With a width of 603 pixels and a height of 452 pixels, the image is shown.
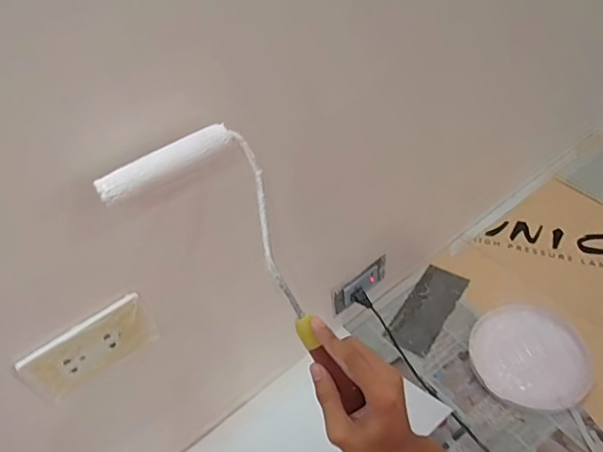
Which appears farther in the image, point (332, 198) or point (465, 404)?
point (332, 198)

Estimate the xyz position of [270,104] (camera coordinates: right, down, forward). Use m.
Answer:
(-0.061, -0.237, 0.934)

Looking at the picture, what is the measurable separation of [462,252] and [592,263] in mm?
230

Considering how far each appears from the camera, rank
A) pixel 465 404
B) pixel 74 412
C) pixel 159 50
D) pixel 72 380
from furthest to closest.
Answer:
pixel 159 50, pixel 465 404, pixel 74 412, pixel 72 380

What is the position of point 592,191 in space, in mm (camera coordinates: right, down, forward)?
(619, -73, 1017)

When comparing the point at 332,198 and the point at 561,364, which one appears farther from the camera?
the point at 332,198

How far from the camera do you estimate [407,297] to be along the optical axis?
839mm

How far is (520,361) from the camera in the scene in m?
0.733

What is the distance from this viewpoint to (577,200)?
3.146 ft

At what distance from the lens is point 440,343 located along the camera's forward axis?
2.544 ft

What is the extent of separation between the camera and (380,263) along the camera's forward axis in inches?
30.46

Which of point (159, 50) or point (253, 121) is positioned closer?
point (159, 50)

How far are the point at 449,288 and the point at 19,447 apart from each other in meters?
0.693

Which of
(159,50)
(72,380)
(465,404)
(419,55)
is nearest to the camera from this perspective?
(72,380)

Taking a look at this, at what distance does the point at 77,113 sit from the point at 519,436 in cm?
84.5

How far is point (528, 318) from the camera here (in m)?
0.771

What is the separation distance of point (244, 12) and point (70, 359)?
64.5 centimetres

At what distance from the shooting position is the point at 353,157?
95.4 cm

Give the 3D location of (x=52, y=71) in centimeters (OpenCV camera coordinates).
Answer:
(-39.7, -24.7, 76.4)

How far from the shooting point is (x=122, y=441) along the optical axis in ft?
2.182

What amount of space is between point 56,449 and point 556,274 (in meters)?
0.838

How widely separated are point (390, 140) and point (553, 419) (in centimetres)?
55.2

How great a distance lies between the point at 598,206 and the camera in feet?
3.102
